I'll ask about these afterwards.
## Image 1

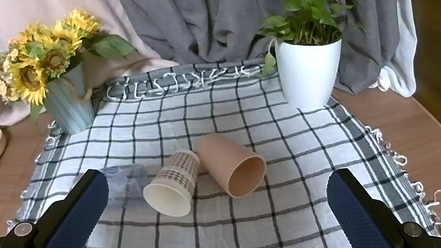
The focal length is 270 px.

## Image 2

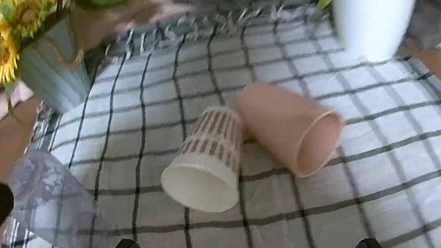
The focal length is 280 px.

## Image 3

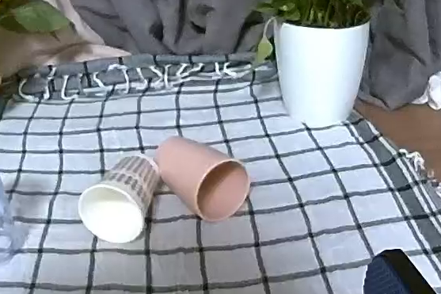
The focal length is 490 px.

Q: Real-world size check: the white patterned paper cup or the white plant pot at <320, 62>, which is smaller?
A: white patterned paper cup
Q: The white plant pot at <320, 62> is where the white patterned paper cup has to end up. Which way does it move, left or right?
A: right
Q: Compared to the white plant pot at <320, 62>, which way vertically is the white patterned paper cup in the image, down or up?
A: down
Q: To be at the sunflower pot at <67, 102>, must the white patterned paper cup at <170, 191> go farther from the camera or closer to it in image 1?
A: farther
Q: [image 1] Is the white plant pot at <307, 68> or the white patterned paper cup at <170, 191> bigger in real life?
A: white plant pot
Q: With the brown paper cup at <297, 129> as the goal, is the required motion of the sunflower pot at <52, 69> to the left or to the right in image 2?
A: right
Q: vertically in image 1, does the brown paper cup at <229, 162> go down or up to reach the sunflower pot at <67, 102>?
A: up
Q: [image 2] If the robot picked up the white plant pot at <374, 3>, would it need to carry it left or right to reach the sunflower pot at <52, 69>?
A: left
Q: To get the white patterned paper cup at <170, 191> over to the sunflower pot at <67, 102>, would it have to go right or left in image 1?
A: left
